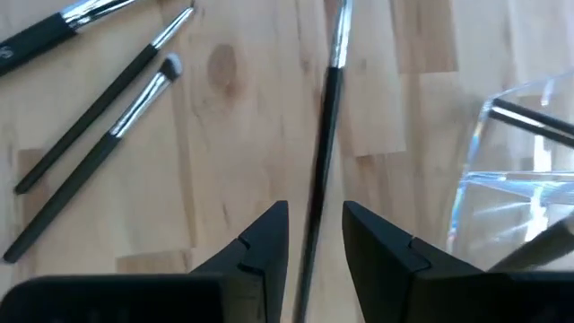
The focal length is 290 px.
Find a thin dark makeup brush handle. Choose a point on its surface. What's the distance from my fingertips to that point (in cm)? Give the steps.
Where the fingertips would meet: pixel (320, 211), depth ≈ 10.9 cm
Thin dark makeup brush handle: pixel (140, 62), depth ≈ 16.1 cm
Forward = object depth - fingertip depth = 16.1 - 10.9 = 5.2 cm
Right of the fingertips ≈ -9.5 cm
Down from the fingertips ≈ -7.4 cm
Straight-line distance = √(forward² + right² + down²) = √(5.2² + (-9.5)² + (-7.4)²) = 13.1 cm
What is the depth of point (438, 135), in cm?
18.8
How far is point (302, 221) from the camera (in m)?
0.173
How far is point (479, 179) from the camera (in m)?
0.190
